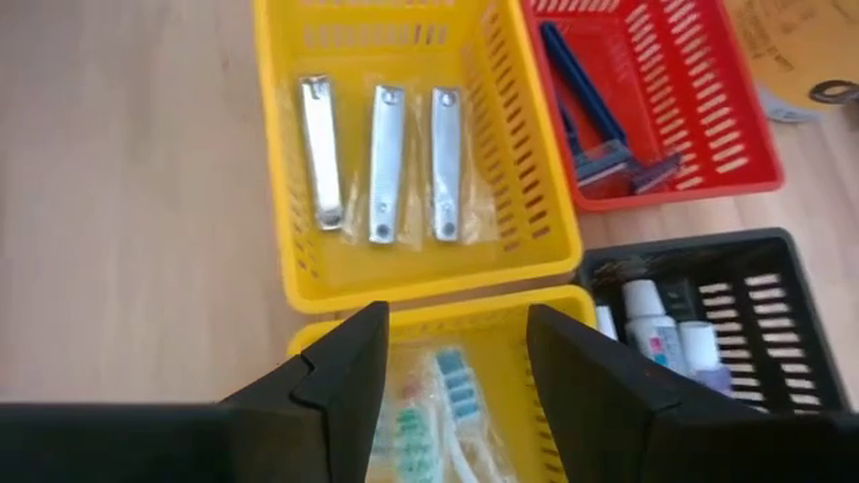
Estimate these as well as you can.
How far are the tips of the gripper jaws from the ribbed white cap at pixel column 699, row 342, in cm? Format: JSON
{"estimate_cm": 15.7}
gripper-frame offset to the yellow basket at pixel column 446, row 42, in cm? Format: JSON Use signs: + is right and up and forward.
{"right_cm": 0.0, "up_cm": 7.6, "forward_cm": 16.5}
